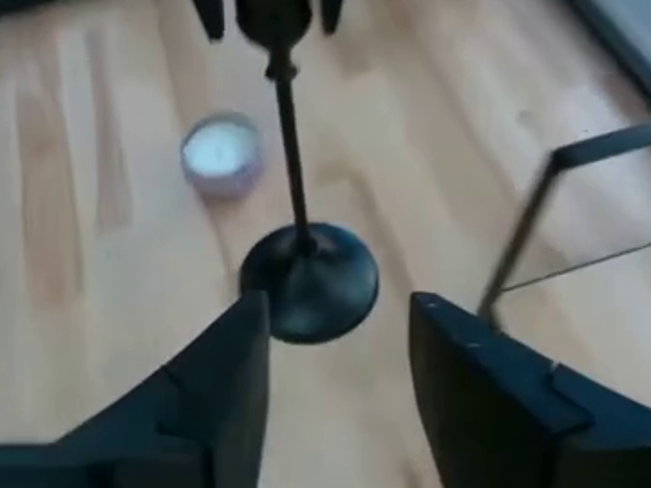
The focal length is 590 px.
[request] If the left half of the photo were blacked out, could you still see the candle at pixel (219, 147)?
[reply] no
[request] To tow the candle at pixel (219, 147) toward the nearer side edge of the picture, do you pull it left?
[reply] yes
